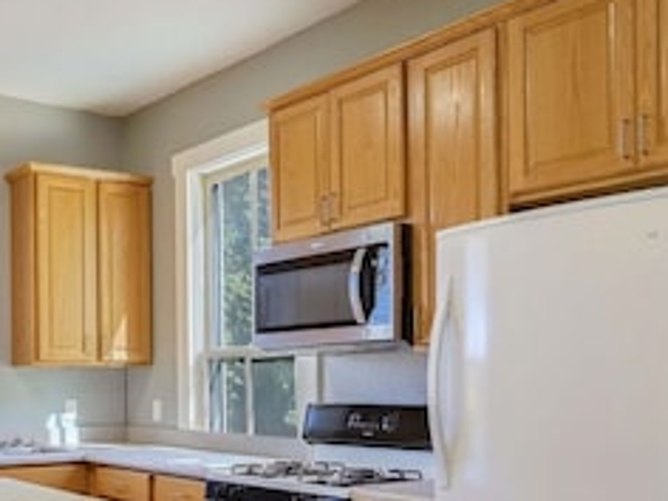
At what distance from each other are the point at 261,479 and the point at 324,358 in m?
0.86

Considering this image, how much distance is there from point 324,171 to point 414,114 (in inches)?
17.3

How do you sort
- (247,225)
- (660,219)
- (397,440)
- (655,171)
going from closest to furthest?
(660,219), (655,171), (397,440), (247,225)

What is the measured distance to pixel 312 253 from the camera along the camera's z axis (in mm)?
3587

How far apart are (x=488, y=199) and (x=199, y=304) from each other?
2.06 meters

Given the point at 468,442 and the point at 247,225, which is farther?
the point at 247,225

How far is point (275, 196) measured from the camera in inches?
151

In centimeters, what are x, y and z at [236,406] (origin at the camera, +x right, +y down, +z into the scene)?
(-50, 80, 454)

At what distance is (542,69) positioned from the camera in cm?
302

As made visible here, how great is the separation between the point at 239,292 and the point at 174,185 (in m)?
0.75

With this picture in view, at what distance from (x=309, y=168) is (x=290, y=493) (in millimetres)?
1317

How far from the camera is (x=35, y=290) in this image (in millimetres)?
4520

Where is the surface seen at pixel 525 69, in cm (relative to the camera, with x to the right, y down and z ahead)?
(54, -53, 306)

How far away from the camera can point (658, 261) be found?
2199mm

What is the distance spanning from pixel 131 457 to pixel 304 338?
106cm

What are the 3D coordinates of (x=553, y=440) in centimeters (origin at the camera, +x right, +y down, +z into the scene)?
(51, 47, 230)

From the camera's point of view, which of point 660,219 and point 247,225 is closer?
point 660,219

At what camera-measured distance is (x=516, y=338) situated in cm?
241

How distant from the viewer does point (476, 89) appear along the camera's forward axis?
3181mm

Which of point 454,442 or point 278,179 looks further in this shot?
point 278,179

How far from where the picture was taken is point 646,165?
277 cm

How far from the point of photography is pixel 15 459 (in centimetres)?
388

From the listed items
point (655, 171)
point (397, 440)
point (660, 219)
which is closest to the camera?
point (660, 219)
